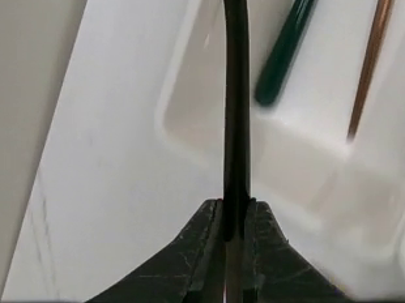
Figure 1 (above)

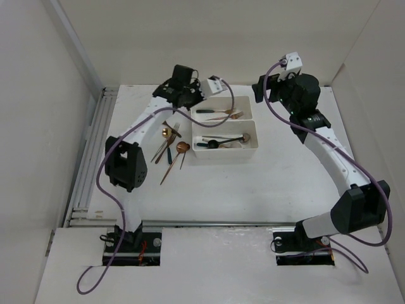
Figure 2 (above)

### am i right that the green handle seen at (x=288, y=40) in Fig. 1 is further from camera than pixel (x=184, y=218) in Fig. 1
no

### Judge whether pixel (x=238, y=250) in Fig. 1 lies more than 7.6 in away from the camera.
no

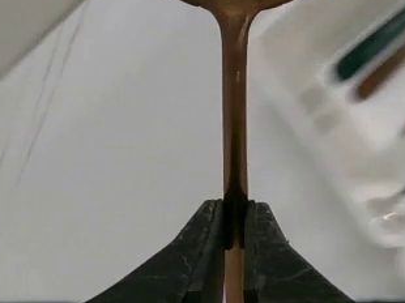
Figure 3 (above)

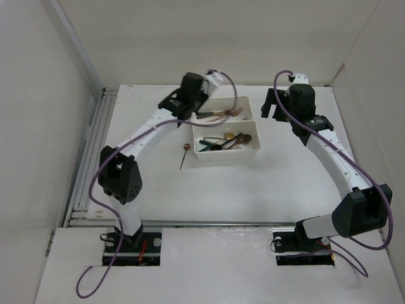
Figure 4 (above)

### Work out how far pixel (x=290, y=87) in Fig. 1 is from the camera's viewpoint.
12.8 in

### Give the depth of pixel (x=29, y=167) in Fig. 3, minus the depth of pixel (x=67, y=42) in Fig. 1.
2.8 in

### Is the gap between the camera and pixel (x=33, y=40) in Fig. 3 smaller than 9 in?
no

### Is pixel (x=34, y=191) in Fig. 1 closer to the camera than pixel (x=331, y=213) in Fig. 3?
no

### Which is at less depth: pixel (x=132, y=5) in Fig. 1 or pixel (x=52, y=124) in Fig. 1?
pixel (x=132, y=5) in Fig. 1

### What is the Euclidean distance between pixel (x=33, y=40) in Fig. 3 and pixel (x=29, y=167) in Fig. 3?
4.7 in

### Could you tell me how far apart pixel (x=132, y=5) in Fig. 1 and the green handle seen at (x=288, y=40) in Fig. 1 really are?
5.5 in

